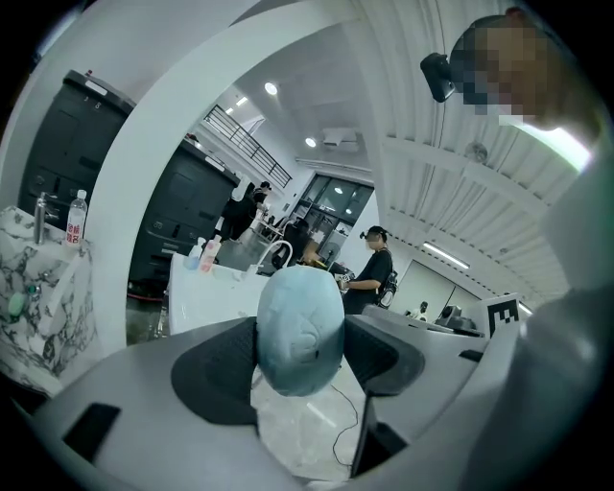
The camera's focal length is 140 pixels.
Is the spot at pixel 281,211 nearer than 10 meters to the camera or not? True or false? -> true
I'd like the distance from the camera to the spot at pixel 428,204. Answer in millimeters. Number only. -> 2053
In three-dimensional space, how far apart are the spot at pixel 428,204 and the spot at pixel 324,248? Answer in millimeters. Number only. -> 3848
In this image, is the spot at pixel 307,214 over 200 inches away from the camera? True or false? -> true
